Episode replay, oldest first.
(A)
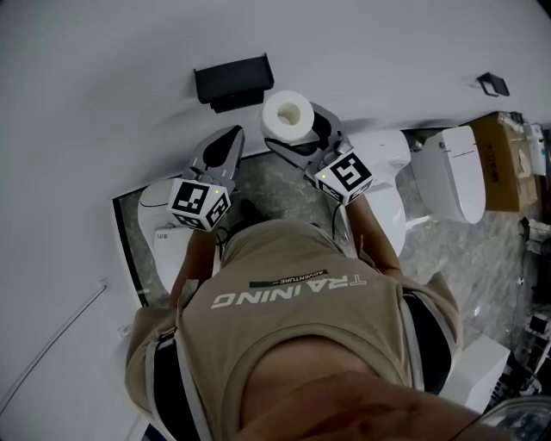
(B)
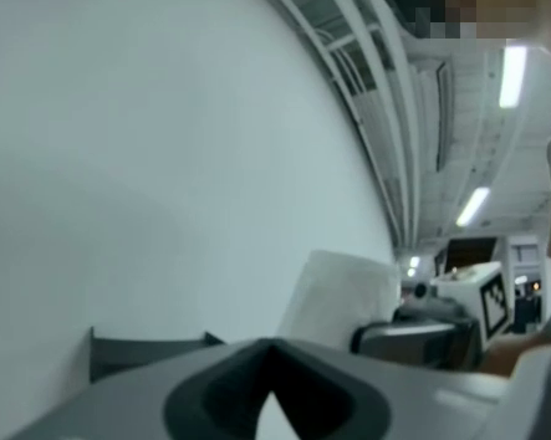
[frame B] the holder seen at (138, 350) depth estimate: 0.15m
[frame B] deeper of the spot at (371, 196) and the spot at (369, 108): the spot at (371, 196)
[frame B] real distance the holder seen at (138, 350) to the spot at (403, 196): 2.79m
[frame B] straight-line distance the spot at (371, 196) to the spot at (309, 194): 1.41m
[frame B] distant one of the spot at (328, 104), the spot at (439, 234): the spot at (439, 234)
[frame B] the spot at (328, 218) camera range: 0.79m
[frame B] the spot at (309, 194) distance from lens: 0.66m
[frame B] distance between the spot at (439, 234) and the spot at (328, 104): 4.47m
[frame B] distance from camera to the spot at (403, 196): 2.21m
